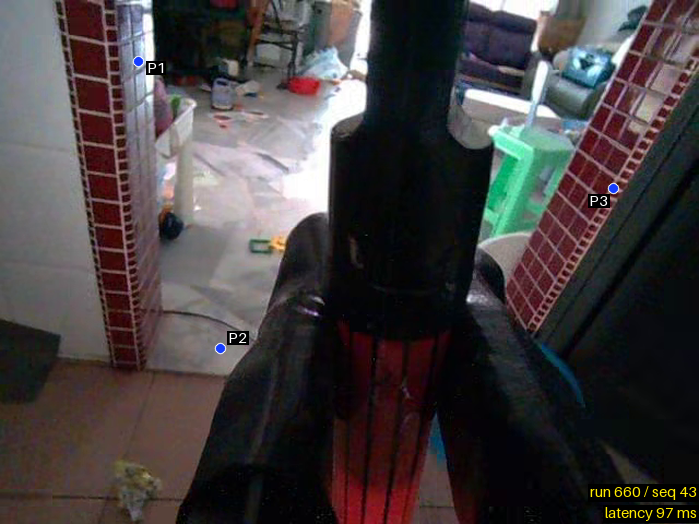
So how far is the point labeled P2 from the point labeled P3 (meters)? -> 0.91 m
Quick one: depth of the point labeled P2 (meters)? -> 1.05 m
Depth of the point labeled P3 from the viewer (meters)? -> 0.86 m
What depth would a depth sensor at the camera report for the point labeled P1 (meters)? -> 0.71 m
